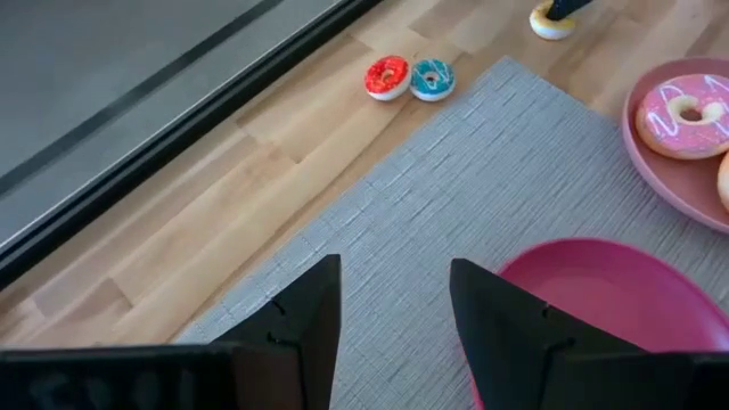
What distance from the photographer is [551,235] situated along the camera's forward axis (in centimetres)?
32.4

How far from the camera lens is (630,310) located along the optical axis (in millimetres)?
293

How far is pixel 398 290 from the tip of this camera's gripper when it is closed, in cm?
20.4

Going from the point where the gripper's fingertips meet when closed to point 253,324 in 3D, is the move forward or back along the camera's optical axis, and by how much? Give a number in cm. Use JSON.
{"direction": "back", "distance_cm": 4.5}

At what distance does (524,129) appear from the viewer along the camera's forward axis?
0.372 meters

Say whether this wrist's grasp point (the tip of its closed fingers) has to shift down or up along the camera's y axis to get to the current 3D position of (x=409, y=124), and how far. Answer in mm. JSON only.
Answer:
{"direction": "up", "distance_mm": 105}

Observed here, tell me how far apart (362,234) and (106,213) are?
0.242 m

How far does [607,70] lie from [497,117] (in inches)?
5.76

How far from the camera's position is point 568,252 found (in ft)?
0.984

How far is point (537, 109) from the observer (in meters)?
0.381

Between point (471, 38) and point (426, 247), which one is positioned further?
point (471, 38)

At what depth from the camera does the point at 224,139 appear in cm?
37.6

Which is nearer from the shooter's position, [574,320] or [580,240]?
[574,320]

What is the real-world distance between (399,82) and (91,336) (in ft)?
1.153

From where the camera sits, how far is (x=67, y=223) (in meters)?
0.331

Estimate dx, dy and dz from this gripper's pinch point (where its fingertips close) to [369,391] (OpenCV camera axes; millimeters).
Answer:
(-9, 118, 166)

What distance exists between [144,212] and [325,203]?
0.558 feet

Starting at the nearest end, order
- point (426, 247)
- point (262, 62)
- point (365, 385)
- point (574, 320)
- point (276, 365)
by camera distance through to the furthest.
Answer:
point (276, 365) < point (574, 320) < point (365, 385) < point (426, 247) < point (262, 62)

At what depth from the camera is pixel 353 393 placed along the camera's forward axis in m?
0.275

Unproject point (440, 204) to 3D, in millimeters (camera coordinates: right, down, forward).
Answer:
(67, -4, 339)

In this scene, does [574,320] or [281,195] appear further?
[281,195]

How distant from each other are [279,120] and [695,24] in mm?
496

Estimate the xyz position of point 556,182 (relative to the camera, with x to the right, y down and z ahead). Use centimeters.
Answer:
(17.8, -2.4, 34.6)

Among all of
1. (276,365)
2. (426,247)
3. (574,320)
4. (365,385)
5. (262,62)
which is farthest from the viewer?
(262,62)

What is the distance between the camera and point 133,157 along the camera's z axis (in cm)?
35.7

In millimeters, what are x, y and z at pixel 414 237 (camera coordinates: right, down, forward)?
(41, 26, 327)
